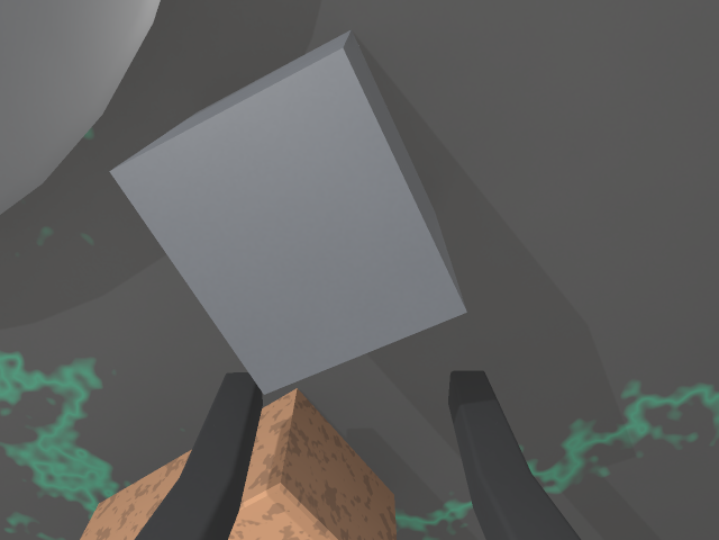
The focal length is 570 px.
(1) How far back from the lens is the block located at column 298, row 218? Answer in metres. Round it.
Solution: About 0.08m
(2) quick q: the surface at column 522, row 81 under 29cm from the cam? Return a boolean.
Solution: True
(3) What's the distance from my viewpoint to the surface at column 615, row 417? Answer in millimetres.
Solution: About 157mm
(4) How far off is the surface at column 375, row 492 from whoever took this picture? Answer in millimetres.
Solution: About 160mm
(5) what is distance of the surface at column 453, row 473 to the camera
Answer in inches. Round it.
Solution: About 7in
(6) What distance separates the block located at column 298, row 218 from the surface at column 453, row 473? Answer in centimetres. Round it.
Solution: About 11cm
